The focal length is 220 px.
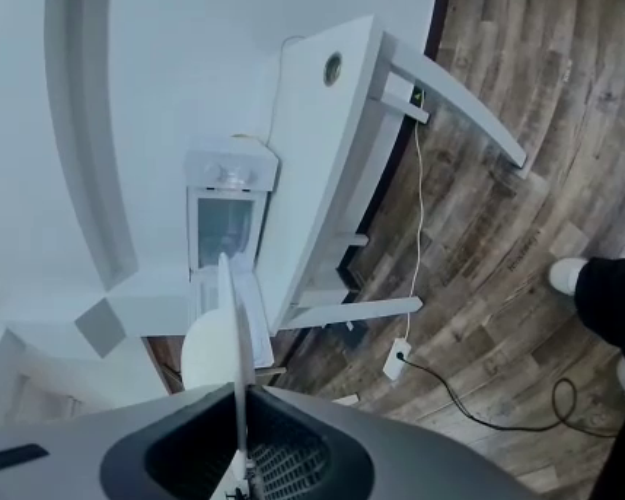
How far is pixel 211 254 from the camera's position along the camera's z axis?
71.0cm

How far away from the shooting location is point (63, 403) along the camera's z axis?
3.691 ft

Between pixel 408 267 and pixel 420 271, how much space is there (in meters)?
0.074

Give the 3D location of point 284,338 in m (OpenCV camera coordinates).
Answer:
(-0.248, 0.875, 2.054)

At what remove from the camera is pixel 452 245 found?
0.928m

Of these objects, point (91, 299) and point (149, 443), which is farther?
point (91, 299)

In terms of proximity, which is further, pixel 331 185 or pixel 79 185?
pixel 79 185

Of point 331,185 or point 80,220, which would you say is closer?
point 331,185

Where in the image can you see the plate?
(209, 353)

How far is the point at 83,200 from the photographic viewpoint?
1.837ft

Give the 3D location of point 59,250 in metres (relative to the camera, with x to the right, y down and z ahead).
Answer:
(-1.020, -0.033, 0.529)

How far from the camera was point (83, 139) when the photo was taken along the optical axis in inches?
19.51

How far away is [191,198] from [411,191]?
1.018m

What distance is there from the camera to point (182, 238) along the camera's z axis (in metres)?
0.927

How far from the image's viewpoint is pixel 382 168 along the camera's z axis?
3.820ft

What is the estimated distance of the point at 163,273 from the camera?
95.2 cm

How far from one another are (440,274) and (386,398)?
744 millimetres

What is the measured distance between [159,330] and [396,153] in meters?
1.640
